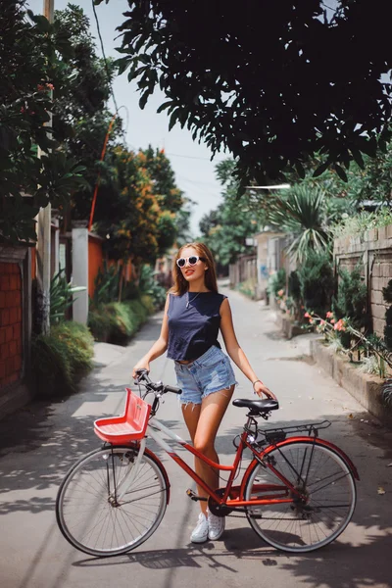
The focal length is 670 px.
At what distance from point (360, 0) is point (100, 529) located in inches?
170

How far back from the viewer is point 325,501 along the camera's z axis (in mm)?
4164

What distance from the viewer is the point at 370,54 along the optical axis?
205 inches

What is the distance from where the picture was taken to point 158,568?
152 inches

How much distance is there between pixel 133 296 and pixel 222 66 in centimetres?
1778

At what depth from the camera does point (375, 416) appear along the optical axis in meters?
7.97

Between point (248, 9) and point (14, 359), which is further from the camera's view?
point (14, 359)

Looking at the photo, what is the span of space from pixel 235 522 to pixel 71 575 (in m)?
1.31

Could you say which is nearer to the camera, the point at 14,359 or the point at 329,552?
the point at 329,552

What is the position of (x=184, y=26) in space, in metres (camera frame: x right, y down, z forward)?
(-0.09, -2.06, 5.20)

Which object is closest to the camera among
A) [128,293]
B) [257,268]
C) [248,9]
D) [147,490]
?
[147,490]

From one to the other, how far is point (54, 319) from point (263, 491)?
741cm

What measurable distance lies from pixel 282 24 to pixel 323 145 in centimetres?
99

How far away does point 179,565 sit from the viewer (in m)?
3.88

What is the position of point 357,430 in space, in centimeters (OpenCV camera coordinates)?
(179, 152, 746)

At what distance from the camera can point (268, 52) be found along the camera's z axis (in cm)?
527

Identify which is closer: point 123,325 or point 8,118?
point 8,118

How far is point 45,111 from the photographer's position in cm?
647

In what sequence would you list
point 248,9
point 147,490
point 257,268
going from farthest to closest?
point 257,268
point 248,9
point 147,490

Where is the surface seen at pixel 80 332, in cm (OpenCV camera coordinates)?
(-196, 66, 1147)

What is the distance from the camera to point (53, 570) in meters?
3.80

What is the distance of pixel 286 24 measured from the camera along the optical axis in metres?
5.34

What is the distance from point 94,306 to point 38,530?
39.3 feet
